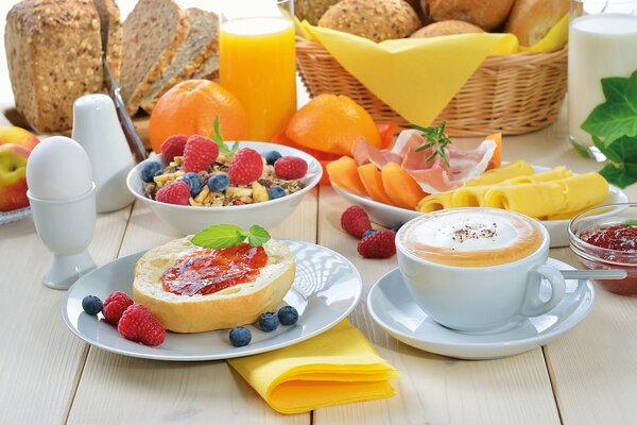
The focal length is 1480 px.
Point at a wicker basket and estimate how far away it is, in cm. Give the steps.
Pixel: (477, 100)
Opposite edges: (300, 77), (562, 98)
Apparent size = √((562 - 300)² + (98 - 77)²) = 263 px
Physical size ≈ 26.4 cm
Distance from the camera = focal length × physical size / apparent size = 1480 × 26.4 / 263 = 148.6 cm
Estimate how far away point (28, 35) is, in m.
1.50
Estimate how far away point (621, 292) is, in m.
1.12
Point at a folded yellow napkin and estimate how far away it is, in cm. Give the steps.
Pixel: (320, 371)
Opposite edges: (243, 377), (390, 367)
Apparent size = √((390 - 243)² + (377 - 367)²) = 147 px
Physical size ≈ 9.9 cm
Distance from the camera = focal length × physical size / apparent size = 1480 × 9.9 / 147 = 99.7 cm
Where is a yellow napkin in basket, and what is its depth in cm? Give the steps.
Pixel: (413, 67)
Opposite edges: (305, 29), (515, 50)
Apparent size = √((515 - 305)² + (50 - 29)²) = 211 px
Physical size ≈ 20.7 cm
Distance from the camera = focal length × physical size / apparent size = 1480 × 20.7 / 211 = 145.2 cm
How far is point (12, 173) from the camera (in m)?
1.31
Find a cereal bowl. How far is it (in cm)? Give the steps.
Pixel: (230, 211)
Opposite edges: (141, 201), (320, 180)
Apparent size = √((320 - 141)² + (201 - 180)²) = 180 px
Physical size ≈ 14.9 cm
Distance from the camera = focal length × physical size / apparent size = 1480 × 14.9 / 180 = 122.5 cm
